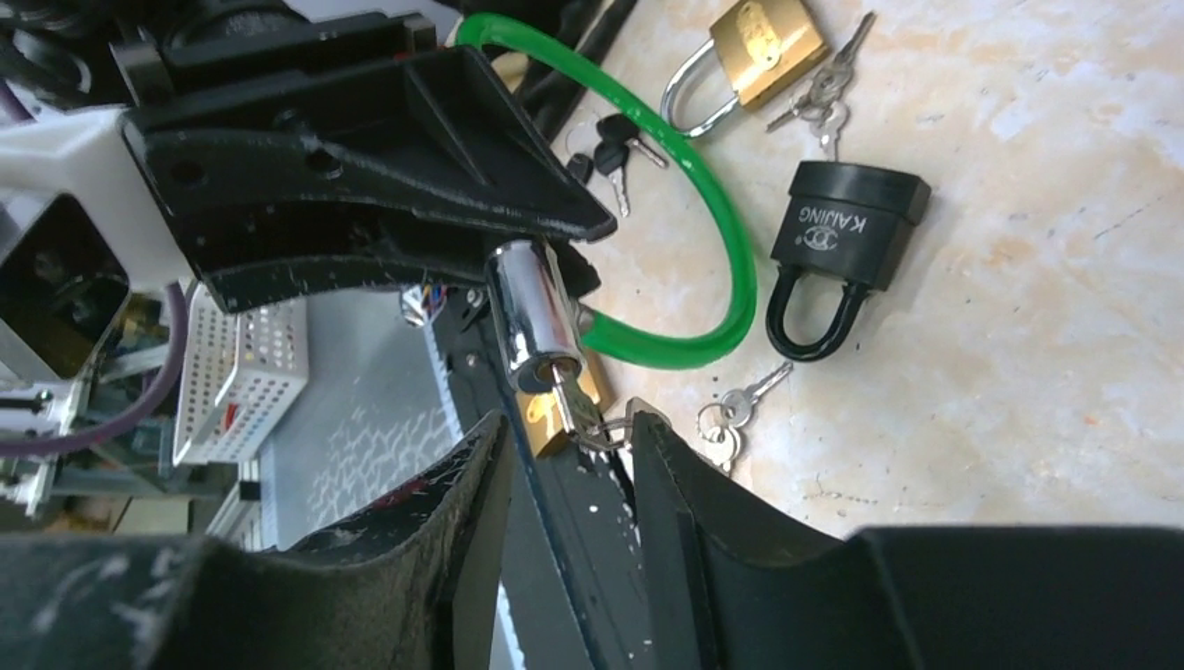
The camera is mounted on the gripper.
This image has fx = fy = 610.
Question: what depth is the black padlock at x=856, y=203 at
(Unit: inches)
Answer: 9.9

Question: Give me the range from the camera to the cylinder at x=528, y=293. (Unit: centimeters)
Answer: 16.2

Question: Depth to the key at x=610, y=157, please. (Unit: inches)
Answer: 16.0

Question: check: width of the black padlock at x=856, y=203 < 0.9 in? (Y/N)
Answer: N

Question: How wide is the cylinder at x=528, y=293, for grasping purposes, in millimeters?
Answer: 21

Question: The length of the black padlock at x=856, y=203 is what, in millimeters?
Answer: 84

